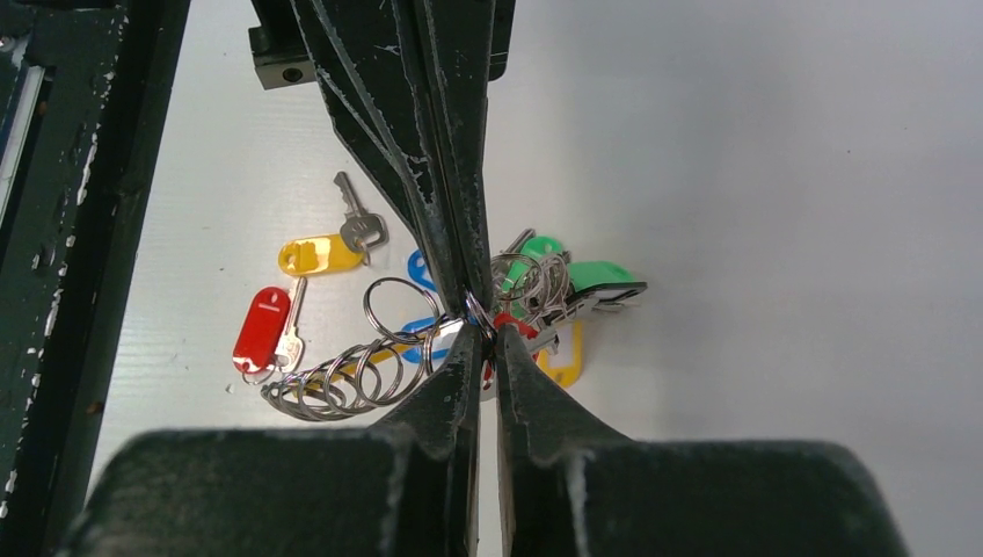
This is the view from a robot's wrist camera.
Gripper fixed: must the yellow-tagged key at (319,254) move left to align with it?
a: No
b: Yes

a

The spot occupied by the red-tagged key at (264,322) is where the yellow-tagged key at (319,254) needs to end up; what move in the camera's left/right, up/down and forward/back directions gets it there?
a: left by 2.7 cm, then up by 3.7 cm, then back by 0.8 cm
b: right by 2.7 cm, then down by 3.7 cm, then back by 0.8 cm
c: right by 2.7 cm, then up by 3.7 cm, then back by 0.8 cm
d: left by 2.7 cm, then down by 3.7 cm, then back by 0.8 cm

d

